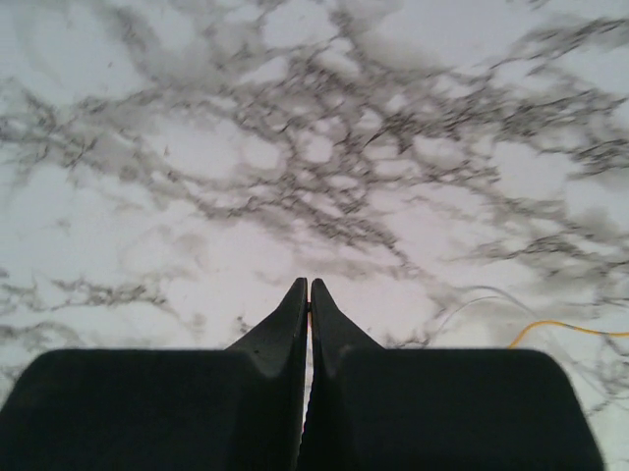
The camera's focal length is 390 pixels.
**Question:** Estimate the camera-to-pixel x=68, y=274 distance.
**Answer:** Roughly 12.5 inches.

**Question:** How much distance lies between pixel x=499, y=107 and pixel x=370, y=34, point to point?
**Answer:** About 4.3 inches apart.

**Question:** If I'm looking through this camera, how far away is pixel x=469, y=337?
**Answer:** Around 11.3 inches.

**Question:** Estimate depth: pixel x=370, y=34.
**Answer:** Roughly 11.3 inches.

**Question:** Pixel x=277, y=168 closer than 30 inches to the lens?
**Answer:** yes

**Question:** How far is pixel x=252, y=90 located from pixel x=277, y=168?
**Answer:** My estimate is 2.5 inches.

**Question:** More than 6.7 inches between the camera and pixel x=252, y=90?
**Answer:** yes

